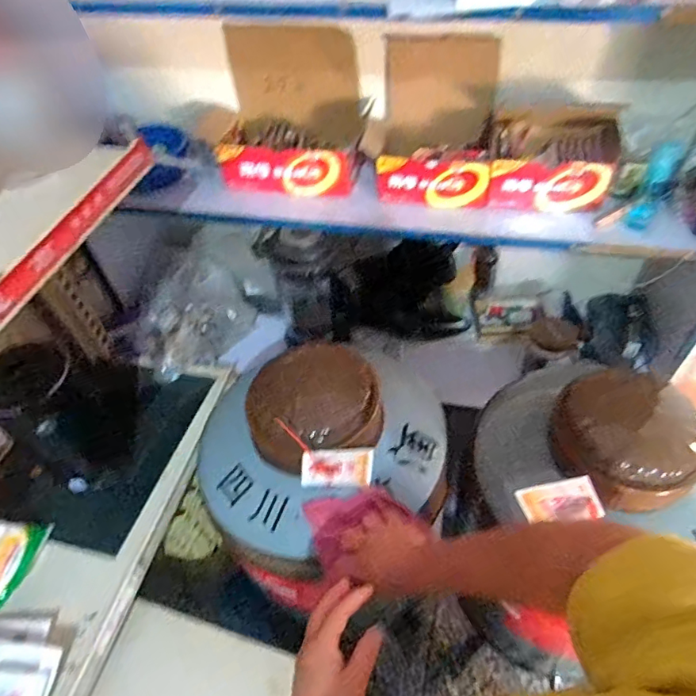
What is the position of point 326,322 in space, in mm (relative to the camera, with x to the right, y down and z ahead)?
(-41, -55, 1067)

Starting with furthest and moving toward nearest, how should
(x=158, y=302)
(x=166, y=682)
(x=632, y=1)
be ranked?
(x=158, y=302)
(x=166, y=682)
(x=632, y=1)

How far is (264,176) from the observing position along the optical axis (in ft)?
3.141

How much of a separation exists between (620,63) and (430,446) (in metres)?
0.736

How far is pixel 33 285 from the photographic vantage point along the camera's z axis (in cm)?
55.6

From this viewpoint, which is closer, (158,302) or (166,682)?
(166,682)

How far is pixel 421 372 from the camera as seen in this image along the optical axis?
3.406 feet

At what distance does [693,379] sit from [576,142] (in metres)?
0.900

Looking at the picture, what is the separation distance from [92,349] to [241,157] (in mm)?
492

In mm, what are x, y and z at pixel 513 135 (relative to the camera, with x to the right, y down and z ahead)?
(290, -368, 855)

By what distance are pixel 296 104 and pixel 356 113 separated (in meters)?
0.122

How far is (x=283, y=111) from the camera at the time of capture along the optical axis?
3.242ft

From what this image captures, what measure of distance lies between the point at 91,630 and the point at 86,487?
232mm

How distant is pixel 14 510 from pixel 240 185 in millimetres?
679

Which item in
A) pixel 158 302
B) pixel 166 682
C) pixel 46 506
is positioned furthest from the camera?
pixel 158 302

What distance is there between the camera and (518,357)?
41.09 inches

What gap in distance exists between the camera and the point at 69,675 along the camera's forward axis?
0.695 m

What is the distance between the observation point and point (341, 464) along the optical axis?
64.7 centimetres

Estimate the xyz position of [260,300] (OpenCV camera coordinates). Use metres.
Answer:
(-0.206, -0.113, 1.207)

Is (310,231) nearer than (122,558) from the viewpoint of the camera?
No

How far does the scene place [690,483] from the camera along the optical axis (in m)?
0.598

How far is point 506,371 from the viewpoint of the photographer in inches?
40.88
